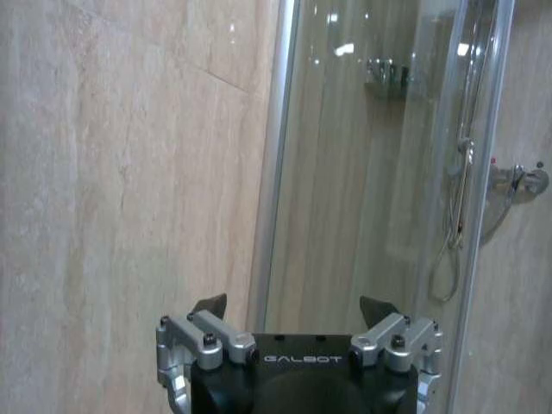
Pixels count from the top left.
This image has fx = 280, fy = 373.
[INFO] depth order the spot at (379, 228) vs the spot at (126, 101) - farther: the spot at (379, 228)
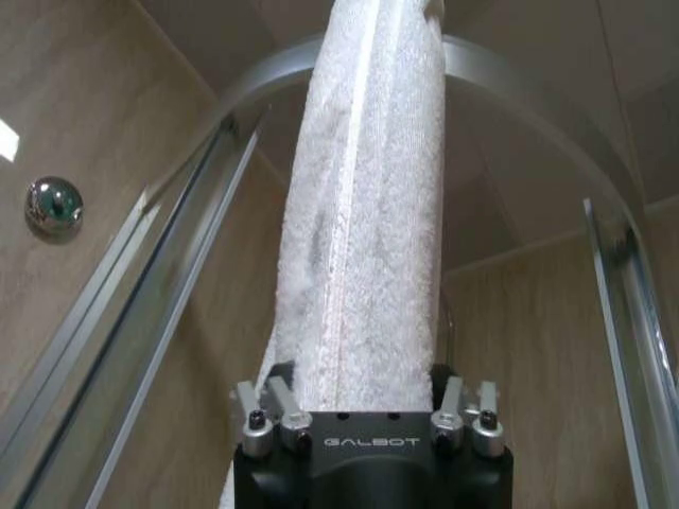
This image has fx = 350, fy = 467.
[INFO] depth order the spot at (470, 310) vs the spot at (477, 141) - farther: the spot at (470, 310)
